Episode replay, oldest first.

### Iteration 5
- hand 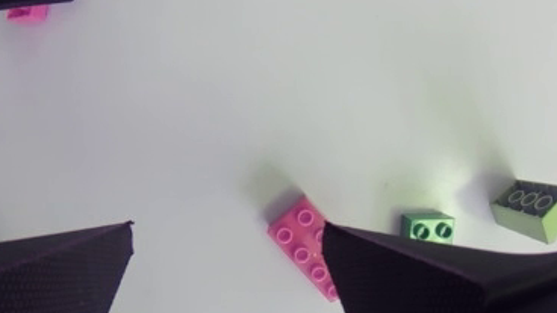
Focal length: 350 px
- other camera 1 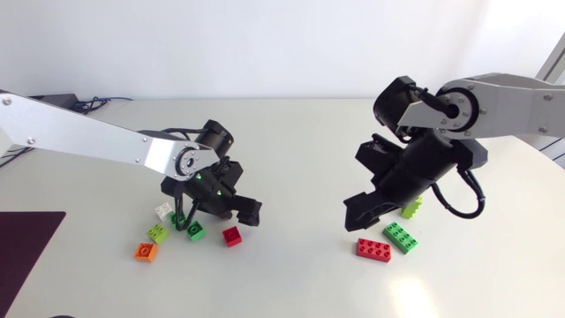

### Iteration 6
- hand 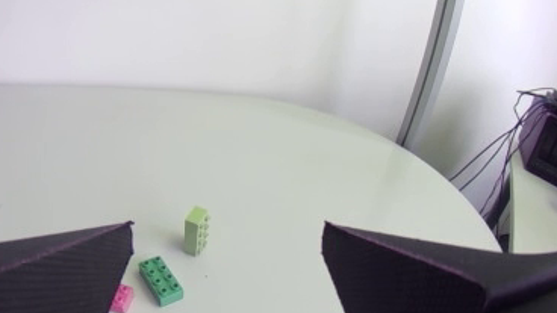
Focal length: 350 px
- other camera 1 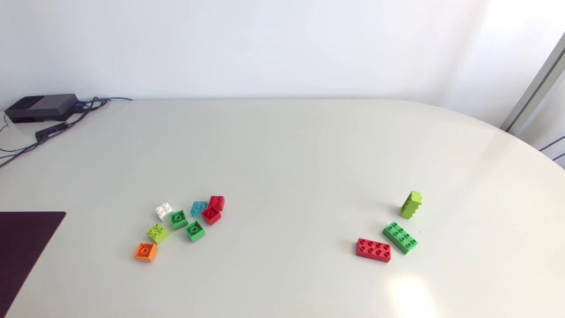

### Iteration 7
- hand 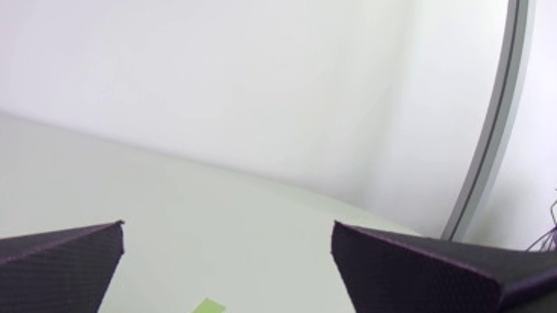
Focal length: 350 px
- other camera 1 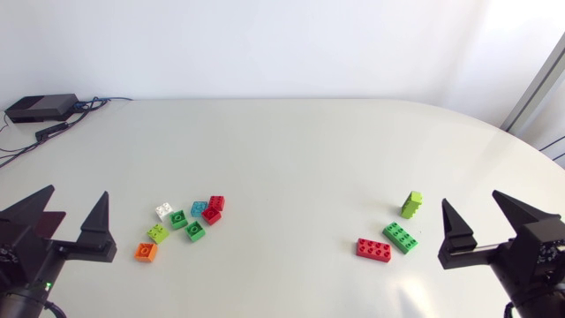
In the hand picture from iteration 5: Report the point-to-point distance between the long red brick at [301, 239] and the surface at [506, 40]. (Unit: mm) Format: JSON {"value_mm": 209}
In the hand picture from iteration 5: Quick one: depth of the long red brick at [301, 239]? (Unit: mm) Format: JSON {"value_mm": 198}
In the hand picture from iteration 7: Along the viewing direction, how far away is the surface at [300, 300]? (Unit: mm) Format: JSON {"value_mm": 392}
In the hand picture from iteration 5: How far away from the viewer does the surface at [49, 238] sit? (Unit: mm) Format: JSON {"value_mm": 68}
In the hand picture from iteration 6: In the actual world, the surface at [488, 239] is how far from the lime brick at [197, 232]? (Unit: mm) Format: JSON {"value_mm": 553}
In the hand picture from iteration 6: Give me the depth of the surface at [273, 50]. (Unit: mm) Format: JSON {"value_mm": 904}
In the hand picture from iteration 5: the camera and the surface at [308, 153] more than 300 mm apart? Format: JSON {"value": false}
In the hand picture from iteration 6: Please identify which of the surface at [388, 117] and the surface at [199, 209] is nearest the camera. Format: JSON {"value": "surface at [199, 209]"}
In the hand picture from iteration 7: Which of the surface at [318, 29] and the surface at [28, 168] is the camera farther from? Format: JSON {"value": "surface at [318, 29]"}
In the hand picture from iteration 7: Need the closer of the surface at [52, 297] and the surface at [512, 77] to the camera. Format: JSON {"value": "surface at [52, 297]"}
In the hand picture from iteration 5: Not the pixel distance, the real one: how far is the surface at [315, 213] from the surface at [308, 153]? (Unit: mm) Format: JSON {"value_mm": 40}
